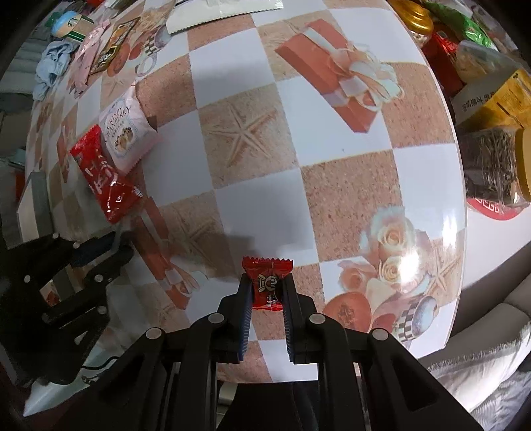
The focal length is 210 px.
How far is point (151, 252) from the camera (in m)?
0.191
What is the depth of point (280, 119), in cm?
14.5
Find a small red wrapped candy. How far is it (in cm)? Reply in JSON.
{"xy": [267, 265], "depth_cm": 11.8}
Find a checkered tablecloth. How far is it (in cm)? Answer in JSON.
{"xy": [348, 185], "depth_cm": 14.6}
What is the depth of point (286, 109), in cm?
14.2
